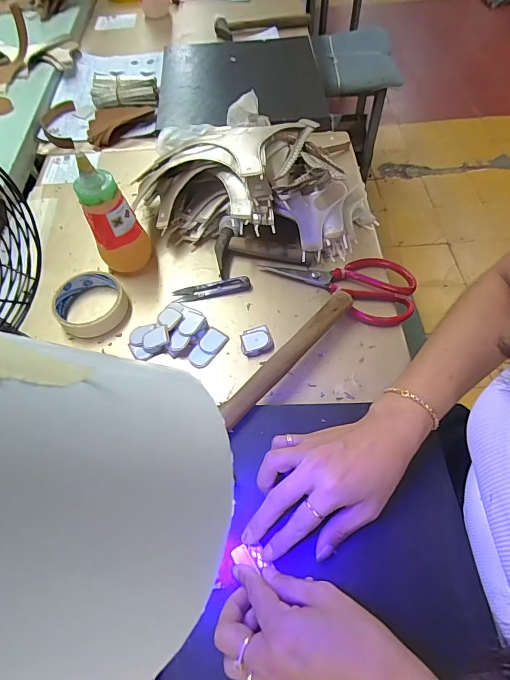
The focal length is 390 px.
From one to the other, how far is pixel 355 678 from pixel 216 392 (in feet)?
0.871

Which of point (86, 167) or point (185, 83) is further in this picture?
point (185, 83)

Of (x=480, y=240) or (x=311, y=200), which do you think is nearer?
(x=311, y=200)

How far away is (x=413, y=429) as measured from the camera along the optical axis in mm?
334

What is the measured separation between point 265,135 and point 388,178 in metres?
1.380

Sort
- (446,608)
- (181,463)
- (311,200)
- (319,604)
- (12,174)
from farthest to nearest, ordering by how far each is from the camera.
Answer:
1. (12,174)
2. (311,200)
3. (446,608)
4. (319,604)
5. (181,463)

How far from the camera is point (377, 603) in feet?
1.013

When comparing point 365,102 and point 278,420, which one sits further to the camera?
point 365,102

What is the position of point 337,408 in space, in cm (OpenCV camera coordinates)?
(8.4, 7.0, 39.7)

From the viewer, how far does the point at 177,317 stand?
469 millimetres

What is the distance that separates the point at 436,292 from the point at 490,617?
1228 mm

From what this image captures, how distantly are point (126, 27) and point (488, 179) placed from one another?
57.93 inches

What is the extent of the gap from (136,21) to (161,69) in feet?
0.918

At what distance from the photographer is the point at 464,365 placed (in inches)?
13.98

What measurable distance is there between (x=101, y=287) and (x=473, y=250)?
141.3cm

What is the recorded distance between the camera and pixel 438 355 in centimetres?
36.9

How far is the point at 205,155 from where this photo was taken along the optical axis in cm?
49.0

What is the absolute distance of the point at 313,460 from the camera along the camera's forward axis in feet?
1.079

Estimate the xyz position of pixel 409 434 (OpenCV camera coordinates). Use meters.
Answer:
(0.131, 0.081, 0.332)

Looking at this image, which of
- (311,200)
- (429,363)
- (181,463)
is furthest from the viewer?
(311,200)

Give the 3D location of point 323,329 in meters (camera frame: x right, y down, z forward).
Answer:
(0.077, -0.011, 0.436)

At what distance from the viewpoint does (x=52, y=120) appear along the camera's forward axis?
712mm

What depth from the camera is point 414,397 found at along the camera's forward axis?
0.349 metres
